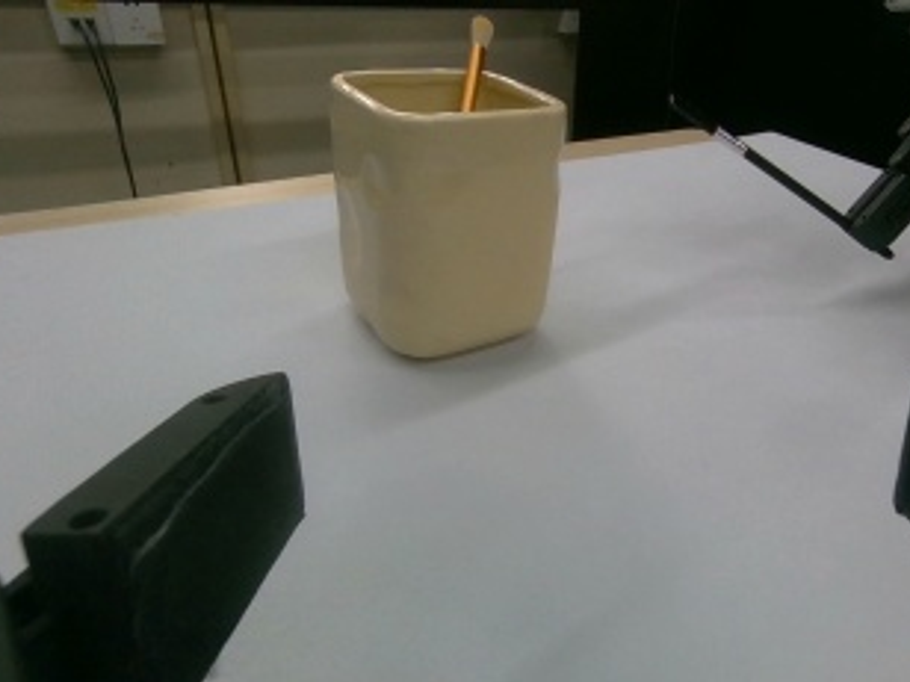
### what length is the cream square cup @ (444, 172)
Looks like 13.5 cm.

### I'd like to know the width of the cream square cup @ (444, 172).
Close to 9.4 cm.

